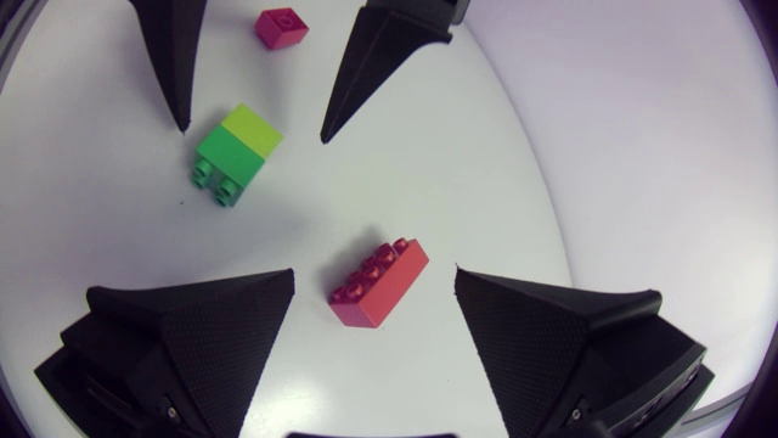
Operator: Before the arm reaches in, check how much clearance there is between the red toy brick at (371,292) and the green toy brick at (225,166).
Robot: 0.072 m
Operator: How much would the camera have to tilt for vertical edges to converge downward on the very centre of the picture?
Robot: 45 degrees
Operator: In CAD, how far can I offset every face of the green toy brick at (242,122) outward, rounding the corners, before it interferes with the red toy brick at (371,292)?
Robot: 0.078 m
